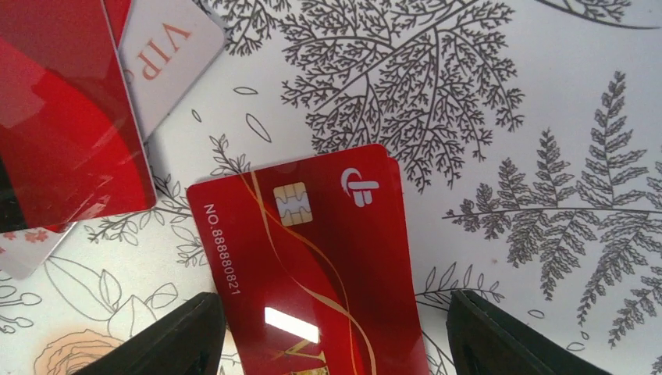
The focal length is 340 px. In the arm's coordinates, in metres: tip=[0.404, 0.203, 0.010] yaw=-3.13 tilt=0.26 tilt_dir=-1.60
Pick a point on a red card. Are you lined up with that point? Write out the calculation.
Red card: pixel (300, 222)
Going straight down, the gripper lands at: (339, 308)
Offset right in the image ≈ -0.011 m
Offset up in the image ≈ 0.026 m
Image right, in the arm's axes = (cos(yaw), sin(yaw)) = (cos(-3.13), sin(-3.13)) = (-1.000, -0.012)
Image up, in the arm's axes = (-sin(yaw), cos(yaw)) = (0.012, -1.000)
Move = offset right × image right + offset up × image up = -0.011 × (-1.000, -0.012) + 0.026 × (0.012, -1.000) = (0.011, -0.026) m
Target = tip + move = (0.404, 0.203) + (0.011, -0.026) = (0.415, 0.177) m
Length of the move = √(0.011² + (-0.026)²) = 0.028 m
Lined up (within 0.02 m)? 0.028 ≥ 0.02, so no
